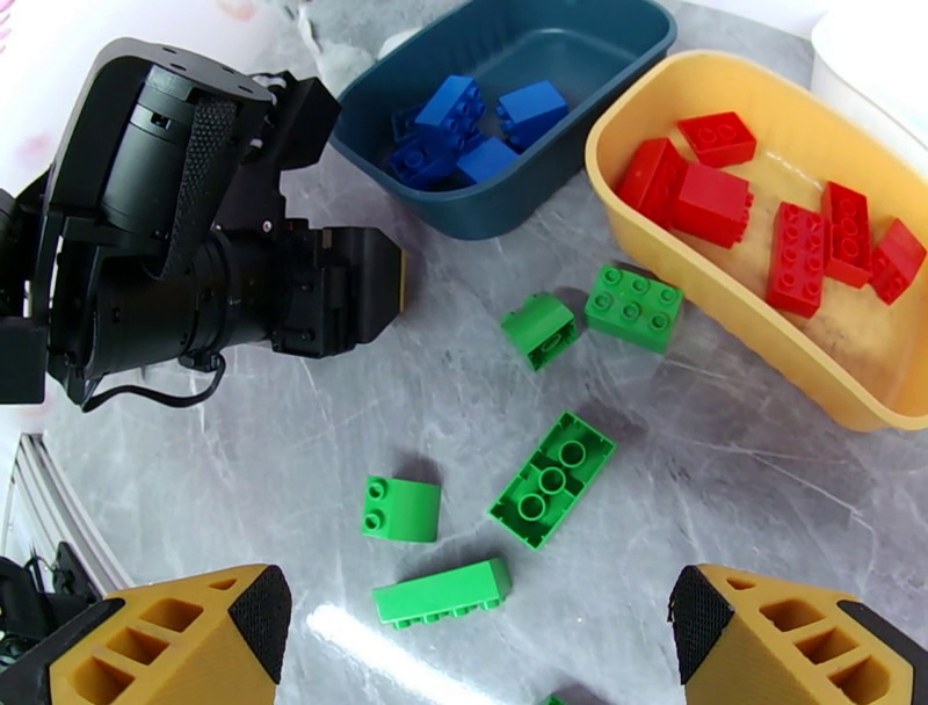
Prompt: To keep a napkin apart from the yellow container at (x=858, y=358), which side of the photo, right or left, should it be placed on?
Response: left

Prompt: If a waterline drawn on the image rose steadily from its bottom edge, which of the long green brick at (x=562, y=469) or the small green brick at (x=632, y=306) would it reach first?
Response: the long green brick

